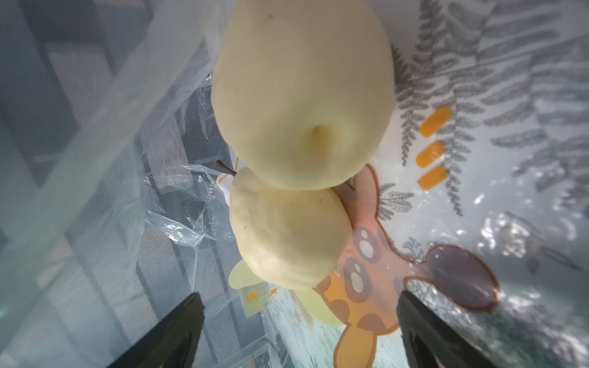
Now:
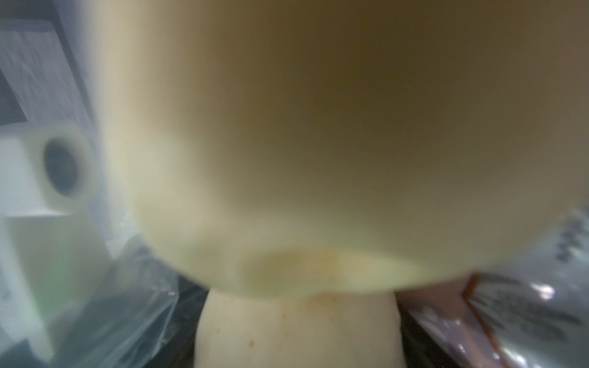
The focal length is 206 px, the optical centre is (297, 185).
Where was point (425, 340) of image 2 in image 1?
on the gripper
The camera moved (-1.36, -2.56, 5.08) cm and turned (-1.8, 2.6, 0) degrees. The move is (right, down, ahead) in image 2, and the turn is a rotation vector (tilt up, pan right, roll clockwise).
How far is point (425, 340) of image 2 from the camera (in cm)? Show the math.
In image 1: it moves with the camera, so can't triangulate
Estimated depth ≈ 6.7 cm
